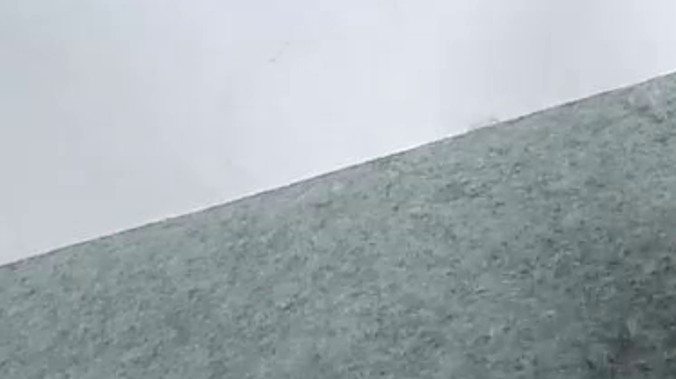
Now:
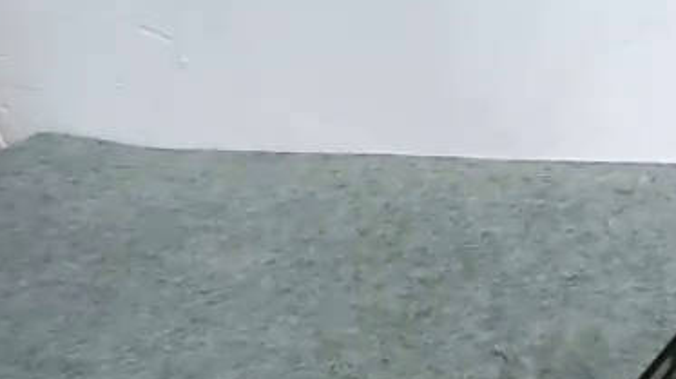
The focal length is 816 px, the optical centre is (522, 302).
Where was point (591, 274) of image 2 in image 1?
[306, 296]
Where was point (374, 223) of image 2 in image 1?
[74, 321]
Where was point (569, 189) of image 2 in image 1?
[271, 218]
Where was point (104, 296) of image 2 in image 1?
out of view
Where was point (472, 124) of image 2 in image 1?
[153, 185]
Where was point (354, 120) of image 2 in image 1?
[25, 220]
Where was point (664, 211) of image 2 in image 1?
[366, 210]
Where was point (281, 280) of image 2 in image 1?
out of view
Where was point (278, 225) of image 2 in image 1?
out of view
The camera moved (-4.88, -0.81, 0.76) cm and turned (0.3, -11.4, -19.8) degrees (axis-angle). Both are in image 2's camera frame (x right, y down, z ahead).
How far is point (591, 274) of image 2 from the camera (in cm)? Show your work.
In image 1: (306, 296)
Lens distortion: small
With the camera's turn undone = (306, 296) rotated by (-0.3, 11.4, 19.8) degrees = (484, 257)
Parallax in x = 484 - 591 = -107 px
Pixels from centre = 484 - 522 = -38 px
Depth = (focal length × move right - pixels from centre × move ahead) / parallax = (816 × (-4.88) - (-38) × 0.76) / (-107) = (-3982.08 - (-28.88)) / (-107) = -3953.2 / (-107) = 36.9 cm
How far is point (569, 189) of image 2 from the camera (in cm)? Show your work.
In image 1: (271, 218)
Lens distortion: small
With the camera's turn undone = (271, 218) rotated by (-0.3, 11.4, 19.8) degrees = (478, 175)
Parallax in x = 478 - 569 = -91 px
Pixels from centre = 478 - 522 = -44 px
Depth = (focal length × move right - pixels from centre × move ahead) / parallax = (816 × (-4.88) - (-44) × 0.76) / (-91) = (-3982.08 - (-33.44)) / (-91) = -3948.64 / (-91) = 43.4 cm
